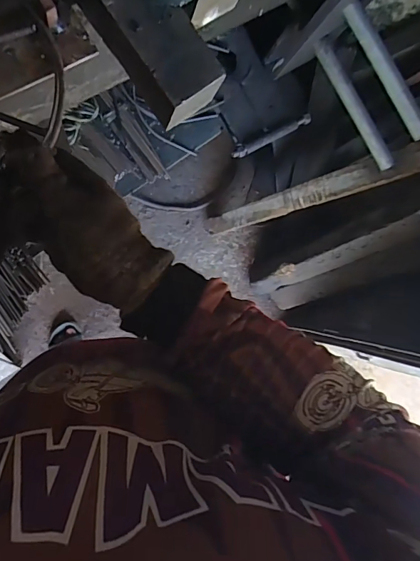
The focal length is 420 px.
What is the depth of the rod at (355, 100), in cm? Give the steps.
Edges: (319, 40), (388, 169)
Physical span ≈ 25.9 cm
Span in pixels = √((388 - 319)² + (169 - 40)²) = 146 px
Distance = focal length · physical span / span in pixels = 420 · 25.9 / 146 = 74.5 cm
